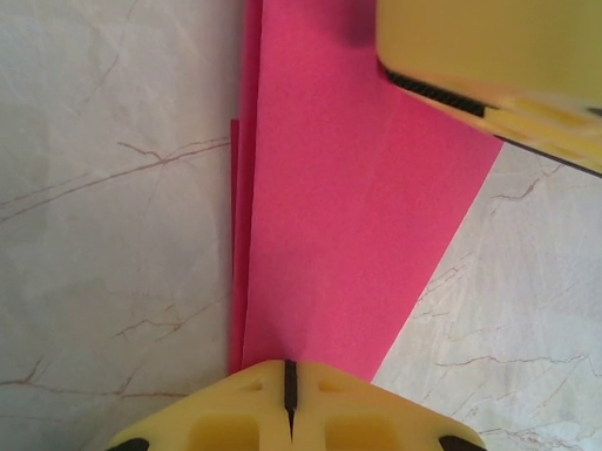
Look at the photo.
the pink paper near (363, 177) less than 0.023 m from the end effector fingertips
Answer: nope
